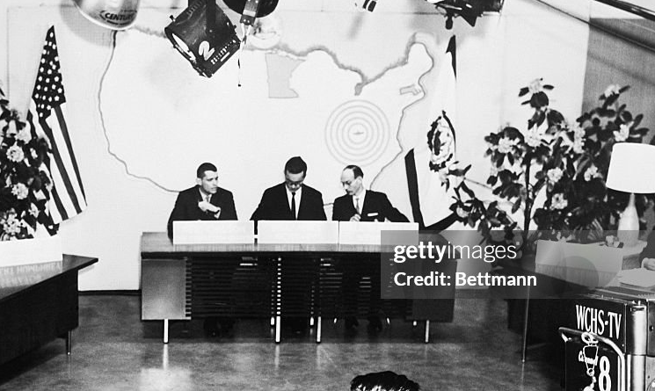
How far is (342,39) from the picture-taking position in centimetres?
831

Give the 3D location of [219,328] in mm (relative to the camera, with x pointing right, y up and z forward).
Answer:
(-908, -1114, 7115)

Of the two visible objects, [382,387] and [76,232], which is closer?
[382,387]

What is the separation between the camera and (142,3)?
8.04m

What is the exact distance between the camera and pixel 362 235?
713 centimetres

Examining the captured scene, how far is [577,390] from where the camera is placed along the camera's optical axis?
3.08m

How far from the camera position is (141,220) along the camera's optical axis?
832 centimetres

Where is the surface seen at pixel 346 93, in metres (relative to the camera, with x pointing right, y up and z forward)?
(0.19, 1.01, 8.39)

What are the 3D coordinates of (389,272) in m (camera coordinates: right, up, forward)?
(0.50, -0.63, 6.97)

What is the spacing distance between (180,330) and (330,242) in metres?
1.49

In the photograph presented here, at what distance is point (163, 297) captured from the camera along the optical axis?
677 cm

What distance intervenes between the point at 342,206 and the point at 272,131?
4.20 ft

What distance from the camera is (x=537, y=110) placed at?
7236 mm

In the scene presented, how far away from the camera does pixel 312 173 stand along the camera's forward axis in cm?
845

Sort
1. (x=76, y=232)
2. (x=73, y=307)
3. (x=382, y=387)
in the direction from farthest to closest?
(x=76, y=232), (x=73, y=307), (x=382, y=387)

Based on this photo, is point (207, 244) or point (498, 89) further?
point (498, 89)

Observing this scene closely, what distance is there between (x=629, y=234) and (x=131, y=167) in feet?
15.2

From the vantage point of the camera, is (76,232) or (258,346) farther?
(76,232)

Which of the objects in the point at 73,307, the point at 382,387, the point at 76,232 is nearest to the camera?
the point at 382,387

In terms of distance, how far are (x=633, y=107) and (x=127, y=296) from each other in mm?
5306

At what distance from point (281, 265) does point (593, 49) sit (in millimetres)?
3953

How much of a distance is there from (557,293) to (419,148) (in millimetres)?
2500

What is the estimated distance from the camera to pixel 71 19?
7.99 metres
